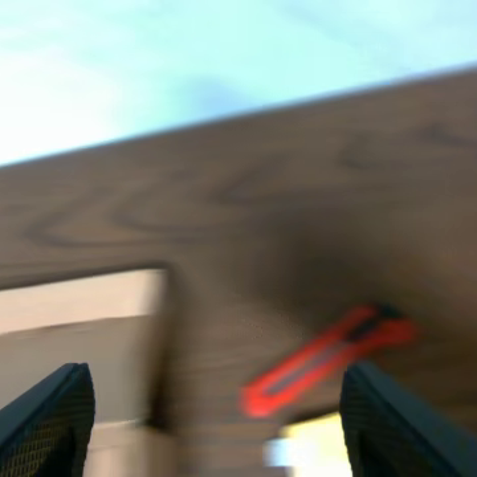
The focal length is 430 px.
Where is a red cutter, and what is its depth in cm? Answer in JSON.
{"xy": [371, 329], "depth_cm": 35.5}
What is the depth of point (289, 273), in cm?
39.3
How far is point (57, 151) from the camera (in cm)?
51.0
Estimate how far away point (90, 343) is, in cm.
34.6
